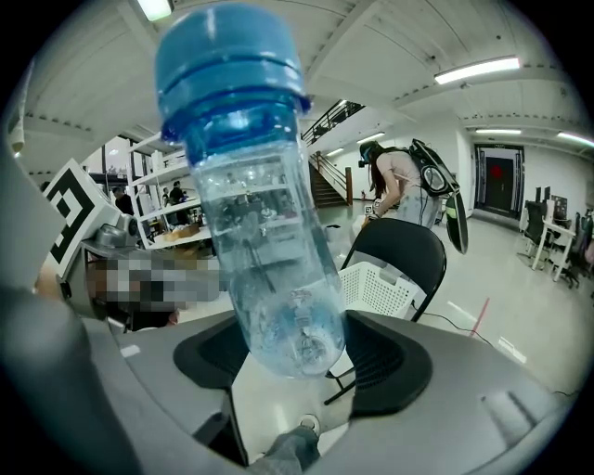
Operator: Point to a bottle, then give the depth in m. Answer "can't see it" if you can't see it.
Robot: (264, 232), 0.06 meters
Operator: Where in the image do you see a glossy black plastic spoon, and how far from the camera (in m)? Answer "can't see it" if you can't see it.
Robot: can't see it
